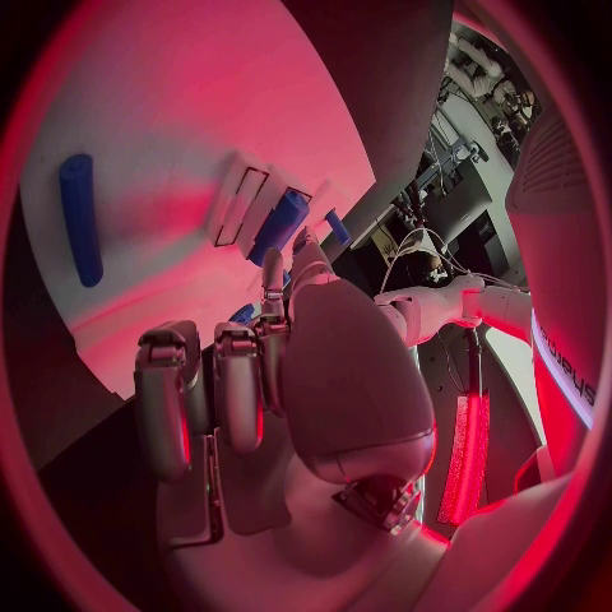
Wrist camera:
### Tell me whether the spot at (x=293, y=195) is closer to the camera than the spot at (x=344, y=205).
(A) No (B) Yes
(B)

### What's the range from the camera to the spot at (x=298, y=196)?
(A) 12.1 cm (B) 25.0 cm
(A)

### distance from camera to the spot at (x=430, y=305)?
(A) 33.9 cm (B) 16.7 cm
(A)

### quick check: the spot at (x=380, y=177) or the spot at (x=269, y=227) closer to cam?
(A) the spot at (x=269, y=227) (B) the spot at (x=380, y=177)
(A)

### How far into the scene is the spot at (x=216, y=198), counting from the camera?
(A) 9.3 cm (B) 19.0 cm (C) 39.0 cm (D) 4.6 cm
(A)

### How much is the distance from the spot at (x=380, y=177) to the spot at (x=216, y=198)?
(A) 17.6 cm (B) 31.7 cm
(B)

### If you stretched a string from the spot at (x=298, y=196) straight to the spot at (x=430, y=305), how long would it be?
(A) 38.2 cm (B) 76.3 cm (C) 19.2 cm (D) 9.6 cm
(A)

